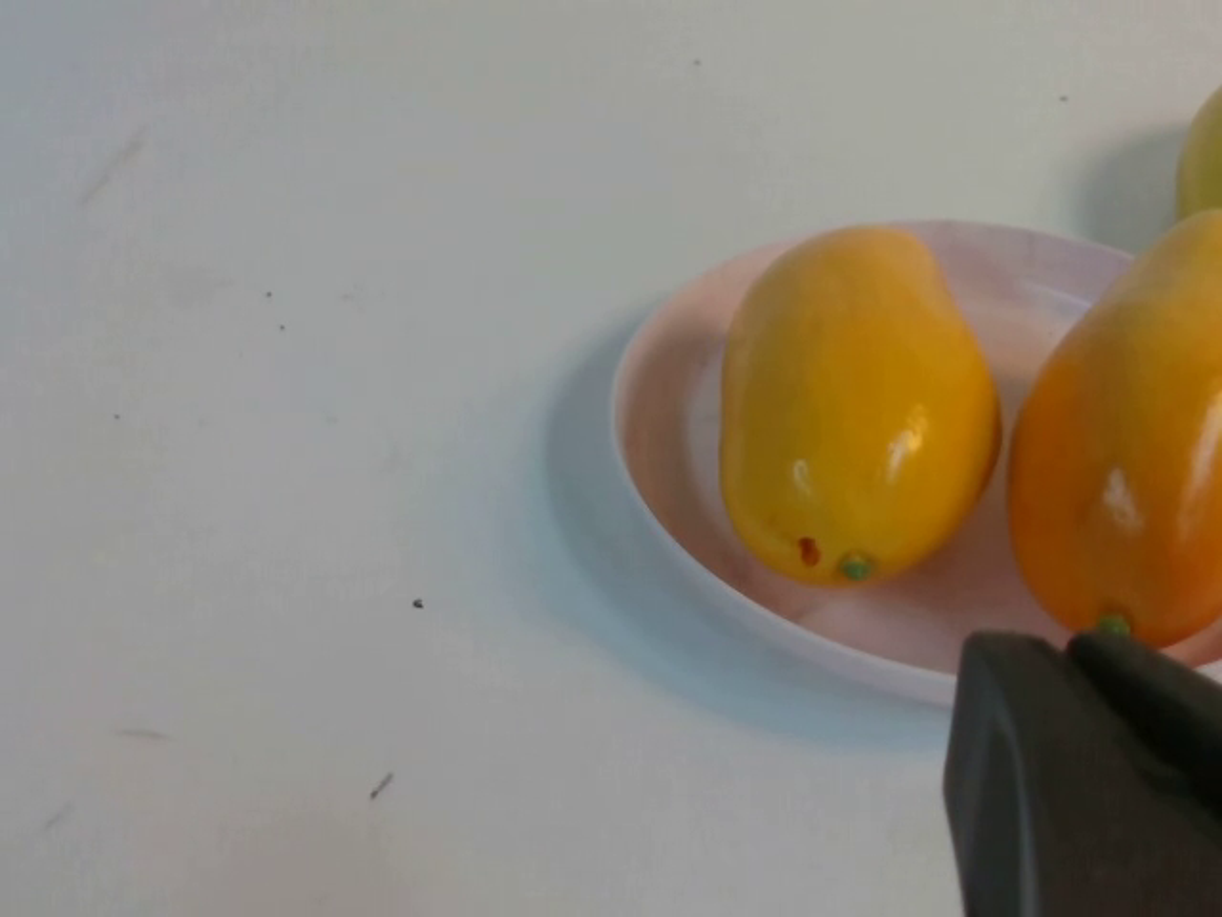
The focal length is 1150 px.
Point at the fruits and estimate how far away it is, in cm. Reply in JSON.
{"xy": [858, 404], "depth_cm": 24.4}
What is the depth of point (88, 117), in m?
0.507
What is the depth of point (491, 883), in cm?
23.2
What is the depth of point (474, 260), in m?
0.406
